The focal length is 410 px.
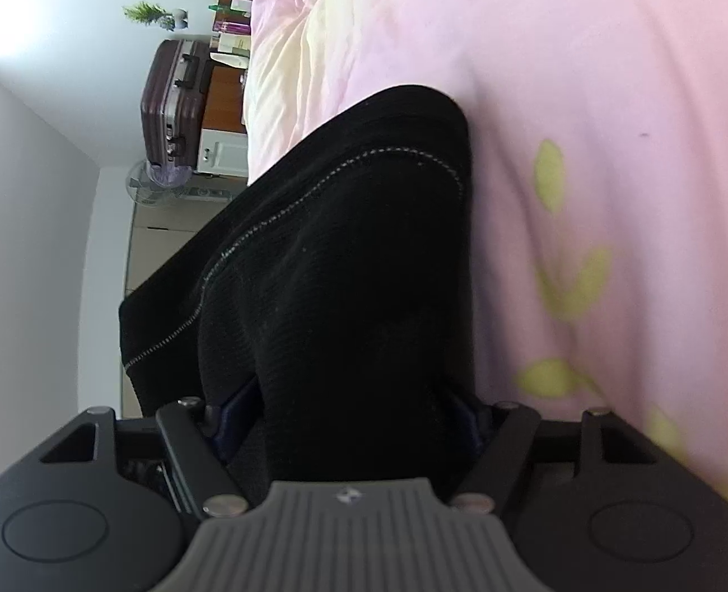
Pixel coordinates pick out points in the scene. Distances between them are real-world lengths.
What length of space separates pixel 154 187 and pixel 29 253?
962 millimetres

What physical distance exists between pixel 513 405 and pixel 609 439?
0.026 metres

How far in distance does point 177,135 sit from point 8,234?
132.5 cm

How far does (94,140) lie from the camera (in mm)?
2253

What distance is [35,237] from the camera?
2028mm

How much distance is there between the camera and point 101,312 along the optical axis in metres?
2.646

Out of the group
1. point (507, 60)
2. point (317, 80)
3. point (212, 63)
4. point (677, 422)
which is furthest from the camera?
point (212, 63)

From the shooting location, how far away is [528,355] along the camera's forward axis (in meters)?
0.125

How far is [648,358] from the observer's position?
90mm

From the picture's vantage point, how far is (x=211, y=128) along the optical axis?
1515mm

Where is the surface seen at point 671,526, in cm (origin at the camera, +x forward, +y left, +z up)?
(4.3, -4.7, -3.5)

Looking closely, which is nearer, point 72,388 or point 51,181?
point 51,181

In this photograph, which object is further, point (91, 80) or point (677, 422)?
point (91, 80)

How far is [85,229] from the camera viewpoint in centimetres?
255.4

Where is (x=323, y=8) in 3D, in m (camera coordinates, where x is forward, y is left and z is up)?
(0.339, 0.037, 0.280)

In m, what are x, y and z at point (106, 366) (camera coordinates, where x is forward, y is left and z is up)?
(2.630, 1.879, -0.534)

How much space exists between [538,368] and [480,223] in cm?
5.1

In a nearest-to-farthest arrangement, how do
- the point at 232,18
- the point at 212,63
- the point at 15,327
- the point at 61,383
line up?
1. the point at 232,18
2. the point at 212,63
3. the point at 15,327
4. the point at 61,383

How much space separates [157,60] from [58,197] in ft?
4.774

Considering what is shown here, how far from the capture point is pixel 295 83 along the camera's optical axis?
0.410 m

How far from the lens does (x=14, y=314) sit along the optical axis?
1.878 meters

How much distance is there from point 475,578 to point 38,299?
2.934 meters
